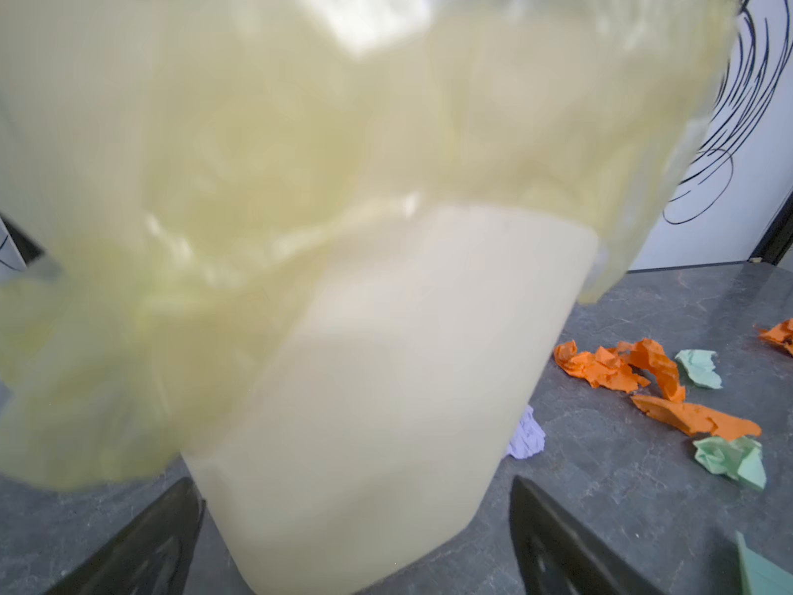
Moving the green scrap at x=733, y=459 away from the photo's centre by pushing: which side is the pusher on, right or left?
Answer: left
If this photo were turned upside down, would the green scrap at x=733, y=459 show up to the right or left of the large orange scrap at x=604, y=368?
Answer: left
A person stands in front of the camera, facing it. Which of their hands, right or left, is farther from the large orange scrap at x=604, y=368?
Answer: right
